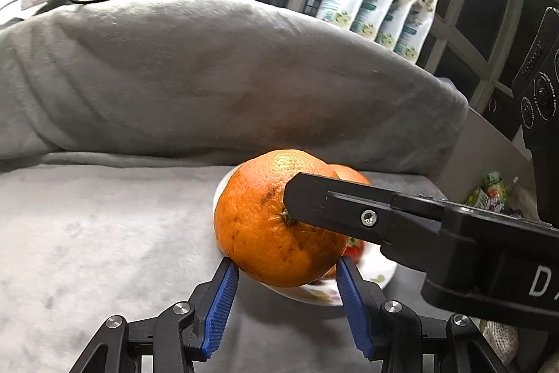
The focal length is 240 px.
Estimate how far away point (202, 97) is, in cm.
21.5
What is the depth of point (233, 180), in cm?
11.8
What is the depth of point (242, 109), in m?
0.239
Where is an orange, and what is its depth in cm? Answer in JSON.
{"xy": [280, 250], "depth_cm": 10.3}
